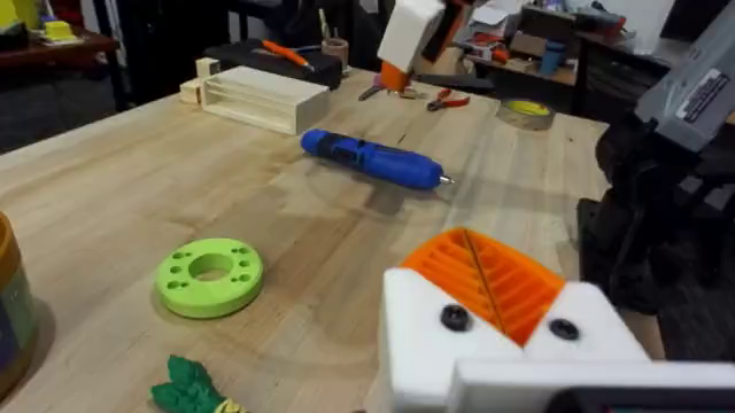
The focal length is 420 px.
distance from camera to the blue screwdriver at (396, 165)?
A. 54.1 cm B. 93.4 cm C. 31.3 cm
A

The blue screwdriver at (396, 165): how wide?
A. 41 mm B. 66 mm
A

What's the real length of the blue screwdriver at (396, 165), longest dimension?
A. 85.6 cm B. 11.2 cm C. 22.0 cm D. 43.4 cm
C

